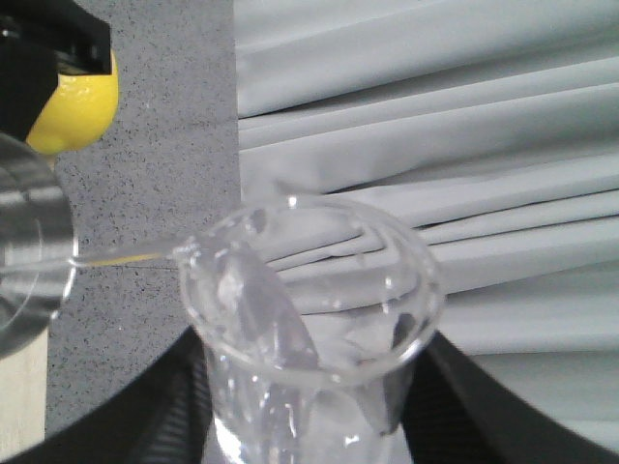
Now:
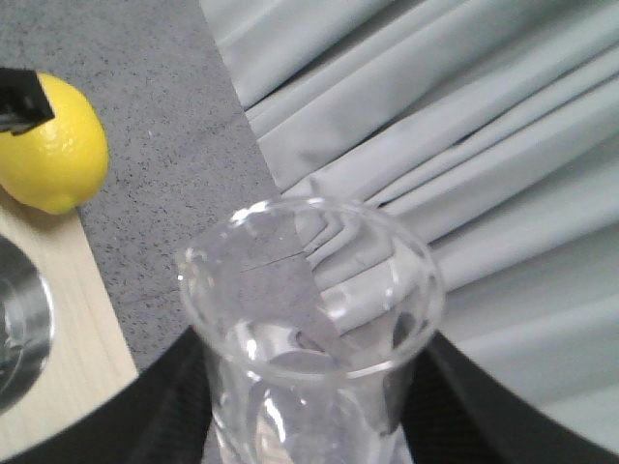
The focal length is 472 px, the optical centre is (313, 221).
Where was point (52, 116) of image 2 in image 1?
[109, 73]
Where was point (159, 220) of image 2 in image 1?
[124, 192]
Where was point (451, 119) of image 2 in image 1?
[423, 203]
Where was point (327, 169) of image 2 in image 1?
hidden
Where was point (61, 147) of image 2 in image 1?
[76, 92]
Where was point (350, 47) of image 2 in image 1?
[357, 104]
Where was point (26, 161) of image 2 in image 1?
hidden
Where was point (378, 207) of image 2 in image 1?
[330, 256]
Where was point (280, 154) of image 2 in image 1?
[257, 172]
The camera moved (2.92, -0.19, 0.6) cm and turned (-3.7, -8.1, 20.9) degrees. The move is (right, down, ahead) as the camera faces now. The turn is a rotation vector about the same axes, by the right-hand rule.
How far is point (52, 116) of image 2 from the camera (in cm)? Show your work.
In image 1: (109, 73)
Lens distortion: small
Corrected for the turn = (109, 73) rotated by (3.7, 8.1, -20.9) degrees = (138, 117)
Shift in x = 138 - 52 = 86 px
Pixels from centre = 138 - 313 = -175 px
Depth = (focal length × move right - pixels from centre × move ahead) / shift = (472 × 2.92 - (-175) × 0.6) / 86 = (1378.24 - (-105)) / 86 = 1483.24 / 86 = 17.2 cm
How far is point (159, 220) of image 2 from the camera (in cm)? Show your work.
In image 1: (124, 192)
Lens distortion: small
Corrected for the turn = (124, 192) rotated by (3.7, 8.1, -20.9) degrees = (193, 219)
Shift in x = 193 - 159 = 34 px
Pixels from centre = 193 - 313 = -120 px
Depth = (focal length × move right - pixels from centre × move ahead) / shift = (472 × 2.92 - (-120) × 0.6) / 34 = (1378.24 - (-72)) / 34 = 1450.24 / 34 = 42.7 cm
